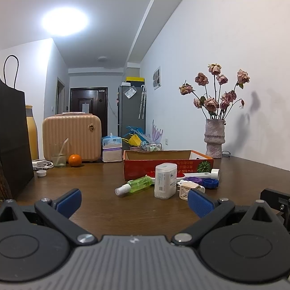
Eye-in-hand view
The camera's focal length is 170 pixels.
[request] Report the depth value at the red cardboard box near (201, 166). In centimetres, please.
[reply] Looking through the camera, the red cardboard box near (201, 166) is about 56.7 cm away.
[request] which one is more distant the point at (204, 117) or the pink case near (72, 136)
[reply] Comparing the point at (204, 117) with the pink case near (72, 136), the object at greater depth is the point at (204, 117).
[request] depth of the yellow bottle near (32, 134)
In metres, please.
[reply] From the viewpoint of this photo, the yellow bottle near (32, 134) is 0.711 m away.
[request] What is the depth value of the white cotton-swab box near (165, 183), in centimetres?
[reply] The depth of the white cotton-swab box near (165, 183) is 40.0 cm.
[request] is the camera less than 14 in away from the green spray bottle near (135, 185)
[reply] no
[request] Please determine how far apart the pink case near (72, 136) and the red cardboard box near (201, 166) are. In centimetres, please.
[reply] The pink case near (72, 136) and the red cardboard box near (201, 166) are 58.5 cm apart.
